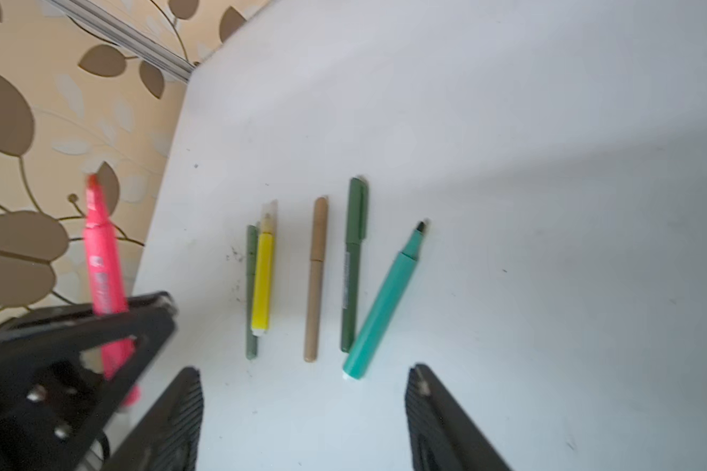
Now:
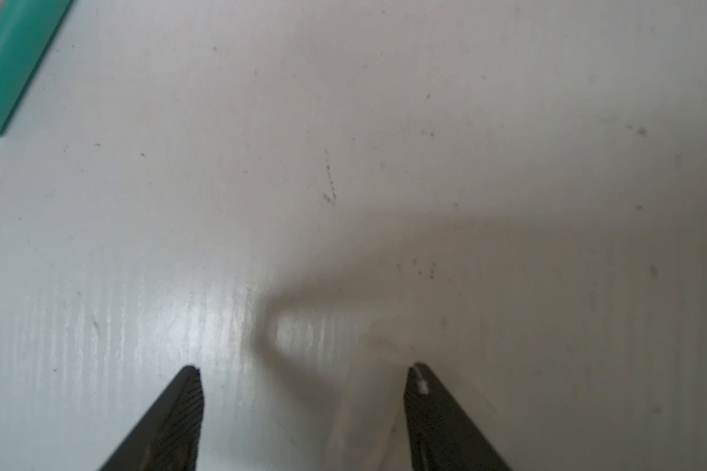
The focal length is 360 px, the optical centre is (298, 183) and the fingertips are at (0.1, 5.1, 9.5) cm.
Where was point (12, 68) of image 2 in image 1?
[371, 345]
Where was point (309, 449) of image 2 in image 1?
out of view
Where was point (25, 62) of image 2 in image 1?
[376, 341]
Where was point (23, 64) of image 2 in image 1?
[375, 342]
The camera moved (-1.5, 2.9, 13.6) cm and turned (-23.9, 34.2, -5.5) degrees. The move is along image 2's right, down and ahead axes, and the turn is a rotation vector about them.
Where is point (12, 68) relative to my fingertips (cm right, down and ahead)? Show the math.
Match in image 1: (371, 345)
Lens distortion: small
With the camera's turn undone = (371, 345) rotated by (23.9, -34.2, 5.5) degrees = (139, 182)
Shift in x = 139 - 12 = 127 px
Pixels from centre = 139 - 298 = -159 px
Depth = (focal length × move right - pixels from centre × move ahead) / shift = (360 × (-1.5) - (-159) × 13.6) / 127 = (-540 - (-2162.4)) / 127 = 1622.4 / 127 = 12.8 cm
Right of the camera ≈ -10.2 cm
Down from the camera ≈ -3.8 cm
From the fingertips = (right, down, depth) - fingertips = (-10.2, -3.8, 12.8) - (0.1, 5.1, 9.5) = (-10.3, -8.9, 3.3) cm
Is that point where the fingertips would close? no
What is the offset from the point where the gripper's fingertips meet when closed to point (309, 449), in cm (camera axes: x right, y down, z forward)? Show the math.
Match in image 1: out of view, so can't triangulate
Estimated depth ≈ 11.3 cm
Right of the camera ≈ 0.3 cm
Down from the camera ≈ 7.8 cm
From the fingertips = (right, down, depth) - fingertips = (0.3, 7.8, 11.3) - (0.1, 5.1, 9.5) = (0.2, 2.7, 1.8) cm
Is that point where the fingertips would close? no
